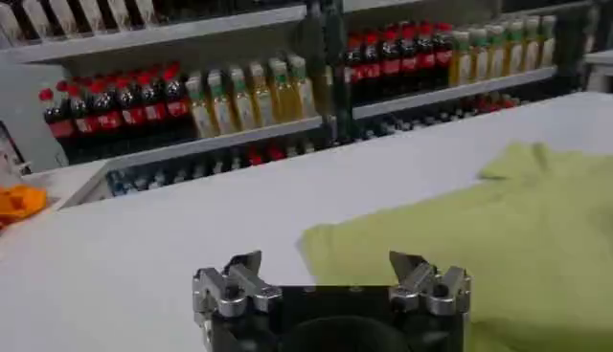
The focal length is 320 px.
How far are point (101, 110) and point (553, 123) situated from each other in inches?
47.10

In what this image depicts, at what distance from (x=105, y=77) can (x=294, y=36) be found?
0.708 m

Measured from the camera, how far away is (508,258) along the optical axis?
12.42 inches

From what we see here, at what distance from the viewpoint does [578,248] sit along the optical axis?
316mm

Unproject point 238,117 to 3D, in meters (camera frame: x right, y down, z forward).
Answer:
(-0.242, -0.220, 1.103)

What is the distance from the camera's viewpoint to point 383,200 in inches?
17.64

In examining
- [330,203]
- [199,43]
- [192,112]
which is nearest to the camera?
[330,203]

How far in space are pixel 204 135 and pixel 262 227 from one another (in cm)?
75.2

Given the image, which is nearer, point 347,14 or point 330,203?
point 330,203

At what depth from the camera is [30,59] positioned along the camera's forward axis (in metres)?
0.921

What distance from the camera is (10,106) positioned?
119.8 cm

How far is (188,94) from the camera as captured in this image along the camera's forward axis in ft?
3.436

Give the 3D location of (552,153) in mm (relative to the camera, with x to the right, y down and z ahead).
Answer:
(393, -43, 503)

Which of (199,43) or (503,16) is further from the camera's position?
(503,16)

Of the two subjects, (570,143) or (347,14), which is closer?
(570,143)

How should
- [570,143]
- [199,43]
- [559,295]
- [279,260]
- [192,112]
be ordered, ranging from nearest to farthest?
1. [559,295]
2. [279,260]
3. [570,143]
4. [192,112]
5. [199,43]

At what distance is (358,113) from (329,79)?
0.201 metres

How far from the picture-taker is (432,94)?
118.8 cm

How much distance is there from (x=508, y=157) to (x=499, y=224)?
0.197 metres

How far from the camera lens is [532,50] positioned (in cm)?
122.4

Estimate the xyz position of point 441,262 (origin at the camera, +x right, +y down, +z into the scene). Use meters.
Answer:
(0.137, 0.085, 0.323)

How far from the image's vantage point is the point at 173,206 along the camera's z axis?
1.710 feet

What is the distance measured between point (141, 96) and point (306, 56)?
57.2cm
